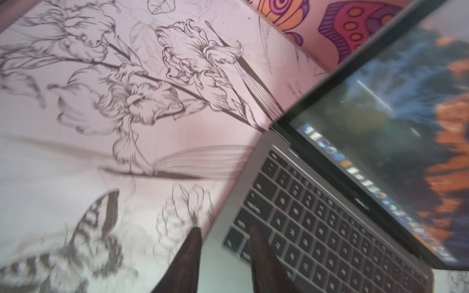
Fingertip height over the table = 6.2 centimetres
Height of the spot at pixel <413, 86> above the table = 10.2 centimetres
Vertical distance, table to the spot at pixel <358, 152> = 5.0 centimetres
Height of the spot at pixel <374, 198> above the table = 2.8 centimetres
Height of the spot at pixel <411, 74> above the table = 10.5 centimetres
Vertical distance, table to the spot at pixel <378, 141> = 6.7 centimetres
